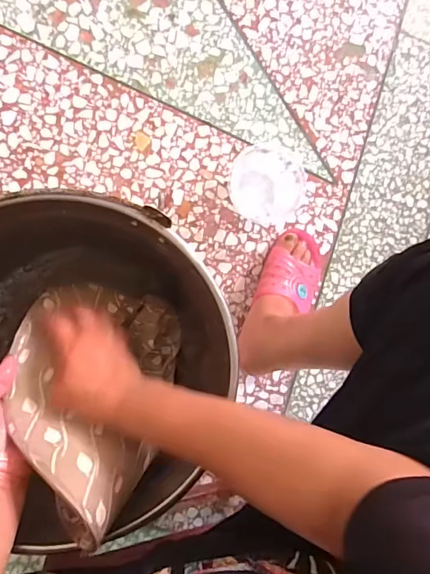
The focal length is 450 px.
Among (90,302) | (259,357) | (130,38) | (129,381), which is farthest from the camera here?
(130,38)

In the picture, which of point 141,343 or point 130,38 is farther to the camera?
point 130,38

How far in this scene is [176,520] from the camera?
2.326ft

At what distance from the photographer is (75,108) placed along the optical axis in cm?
67.3

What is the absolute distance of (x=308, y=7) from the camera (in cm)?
72.6

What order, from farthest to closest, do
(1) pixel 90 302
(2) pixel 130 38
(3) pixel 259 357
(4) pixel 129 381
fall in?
(2) pixel 130 38
(3) pixel 259 357
(1) pixel 90 302
(4) pixel 129 381

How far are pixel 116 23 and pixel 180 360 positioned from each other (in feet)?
1.685

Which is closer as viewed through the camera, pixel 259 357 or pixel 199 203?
pixel 259 357

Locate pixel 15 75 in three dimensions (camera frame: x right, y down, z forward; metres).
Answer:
(-0.292, -0.309, 0.658)

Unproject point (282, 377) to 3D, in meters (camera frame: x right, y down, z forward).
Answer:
(0.111, 0.147, 0.734)

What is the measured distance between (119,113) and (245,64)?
0.213m

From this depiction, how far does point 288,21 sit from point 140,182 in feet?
1.160

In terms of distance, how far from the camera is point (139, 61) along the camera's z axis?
68.7 cm

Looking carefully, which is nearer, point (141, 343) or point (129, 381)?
point (129, 381)

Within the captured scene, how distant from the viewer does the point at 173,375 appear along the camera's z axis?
60.5cm

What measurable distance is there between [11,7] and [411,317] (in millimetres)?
694

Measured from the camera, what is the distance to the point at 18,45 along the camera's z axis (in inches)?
25.93

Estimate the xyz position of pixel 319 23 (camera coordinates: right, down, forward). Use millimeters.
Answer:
(170, -427, 729)

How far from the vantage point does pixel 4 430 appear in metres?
0.397

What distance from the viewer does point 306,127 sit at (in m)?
0.730

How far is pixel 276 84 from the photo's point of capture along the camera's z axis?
2.366 feet

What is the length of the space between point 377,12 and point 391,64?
8.8cm

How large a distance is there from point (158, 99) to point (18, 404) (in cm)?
49.1
